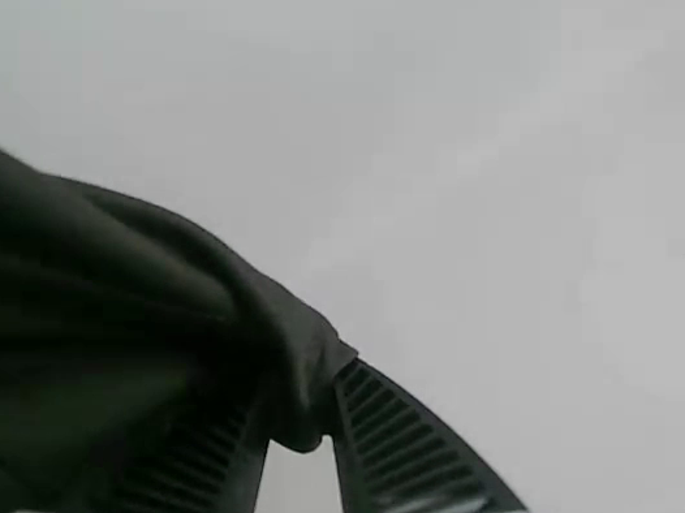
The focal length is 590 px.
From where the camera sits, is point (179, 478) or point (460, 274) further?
point (460, 274)

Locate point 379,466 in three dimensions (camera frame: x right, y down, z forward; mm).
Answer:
(6, 32, 91)

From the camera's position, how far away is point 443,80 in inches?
13.74

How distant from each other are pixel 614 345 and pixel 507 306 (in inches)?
2.65

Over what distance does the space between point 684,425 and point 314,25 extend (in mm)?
325

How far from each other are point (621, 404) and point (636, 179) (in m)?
0.134

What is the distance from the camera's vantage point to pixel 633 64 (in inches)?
13.71

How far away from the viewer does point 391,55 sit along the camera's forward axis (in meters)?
0.349

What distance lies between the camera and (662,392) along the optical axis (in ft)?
1.154

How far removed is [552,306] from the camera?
1.151ft

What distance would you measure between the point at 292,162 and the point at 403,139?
68 mm

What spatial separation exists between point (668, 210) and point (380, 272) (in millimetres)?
175

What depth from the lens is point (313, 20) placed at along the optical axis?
350 mm

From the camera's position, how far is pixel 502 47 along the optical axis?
349 mm

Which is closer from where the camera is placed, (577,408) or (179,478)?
(179,478)

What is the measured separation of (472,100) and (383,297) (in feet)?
0.424

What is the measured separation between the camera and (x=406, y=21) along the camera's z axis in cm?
34.9

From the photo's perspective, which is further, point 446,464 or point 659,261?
point 659,261

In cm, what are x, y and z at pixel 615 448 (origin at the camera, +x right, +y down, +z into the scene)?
(16.2, 11.4, 35.3)

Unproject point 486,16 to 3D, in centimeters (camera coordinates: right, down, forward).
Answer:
(8.6, -14.4, 34.9)

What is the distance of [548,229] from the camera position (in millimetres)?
350
